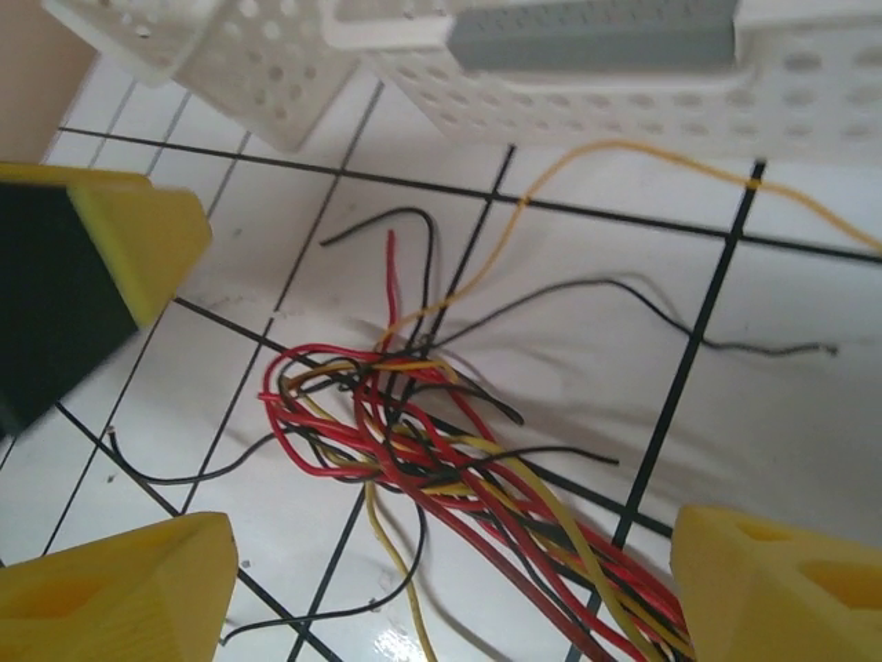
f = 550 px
Distance and direction, both horizontal and vertical, from the gripper's aim to the white basket at (801, 97)?
[A] right by 3.7 in and down by 2.6 in
[B] left by 3.7 in and up by 2.6 in
[C] right by 3.7 in and up by 2.6 in
[D] left by 3.7 in and down by 2.6 in
C
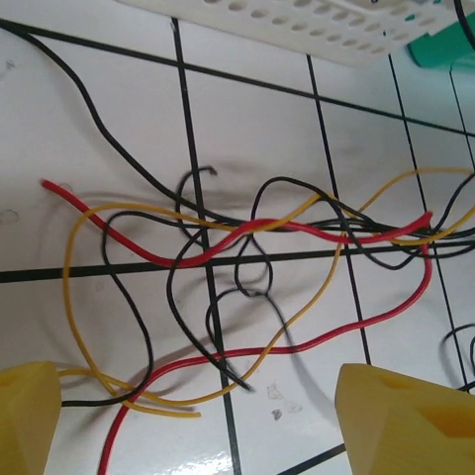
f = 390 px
Distance and direction, both horizontal and vertical, from the gripper's aim to the teal basket at (445, 49)?
[A] left by 7.7 in and down by 2.8 in
[B] right by 7.7 in and up by 2.8 in
[C] left by 7.7 in and up by 2.8 in
[D] right by 7.7 in and down by 2.8 in
B
